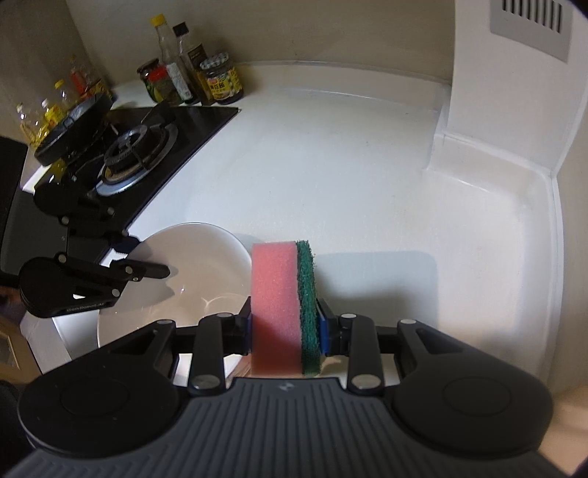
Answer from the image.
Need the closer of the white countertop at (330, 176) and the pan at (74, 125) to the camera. The white countertop.
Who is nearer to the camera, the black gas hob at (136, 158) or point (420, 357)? Point (420, 357).
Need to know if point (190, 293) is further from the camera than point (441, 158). No.
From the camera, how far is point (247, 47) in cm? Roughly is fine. Around 45 cm.
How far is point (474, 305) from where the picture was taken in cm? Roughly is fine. Around 20 cm.
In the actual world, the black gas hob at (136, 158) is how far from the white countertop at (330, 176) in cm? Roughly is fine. Around 34 cm.
